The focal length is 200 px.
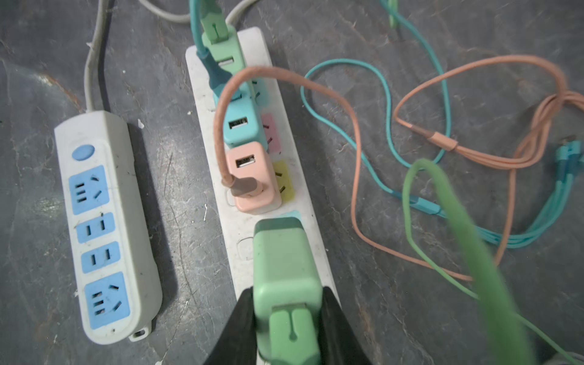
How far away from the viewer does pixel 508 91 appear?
0.207 meters

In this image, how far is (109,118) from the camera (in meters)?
0.197

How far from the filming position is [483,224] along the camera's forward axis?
18.9 centimetres

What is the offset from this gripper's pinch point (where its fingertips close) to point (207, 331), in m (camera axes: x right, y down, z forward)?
(-0.070, 0.078, 0.091)

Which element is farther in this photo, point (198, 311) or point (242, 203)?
point (198, 311)

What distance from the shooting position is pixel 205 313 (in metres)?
0.188

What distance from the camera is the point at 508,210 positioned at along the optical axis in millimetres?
180

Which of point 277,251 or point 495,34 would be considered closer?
point 277,251

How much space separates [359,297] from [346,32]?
0.839ft

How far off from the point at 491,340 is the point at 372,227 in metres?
0.129

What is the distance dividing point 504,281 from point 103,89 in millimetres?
441

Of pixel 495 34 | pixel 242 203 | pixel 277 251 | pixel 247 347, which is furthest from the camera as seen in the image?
pixel 495 34

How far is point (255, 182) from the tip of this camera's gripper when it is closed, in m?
0.054

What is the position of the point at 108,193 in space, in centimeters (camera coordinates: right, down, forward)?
(-15.6, 1.1, 18.0)

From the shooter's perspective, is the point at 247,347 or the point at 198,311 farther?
the point at 198,311

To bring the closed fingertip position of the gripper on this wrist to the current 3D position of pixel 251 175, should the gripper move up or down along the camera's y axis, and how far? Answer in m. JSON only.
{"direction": "up", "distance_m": 0.054}

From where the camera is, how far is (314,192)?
200mm

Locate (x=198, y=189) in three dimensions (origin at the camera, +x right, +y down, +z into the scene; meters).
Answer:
(-0.088, 0.008, 0.206)

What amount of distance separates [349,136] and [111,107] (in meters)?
0.259

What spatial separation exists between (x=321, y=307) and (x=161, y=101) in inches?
9.59

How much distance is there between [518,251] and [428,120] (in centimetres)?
13.6

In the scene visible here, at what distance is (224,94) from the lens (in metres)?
0.071

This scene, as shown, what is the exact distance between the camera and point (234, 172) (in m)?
0.129

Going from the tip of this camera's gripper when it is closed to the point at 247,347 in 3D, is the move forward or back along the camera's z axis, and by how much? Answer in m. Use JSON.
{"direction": "back", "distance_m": 0.032}

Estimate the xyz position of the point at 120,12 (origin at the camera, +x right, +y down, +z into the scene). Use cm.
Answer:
(-19.7, -18.9, 24.3)

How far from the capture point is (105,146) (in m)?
0.186

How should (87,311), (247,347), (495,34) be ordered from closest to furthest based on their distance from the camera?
1. (247,347)
2. (87,311)
3. (495,34)
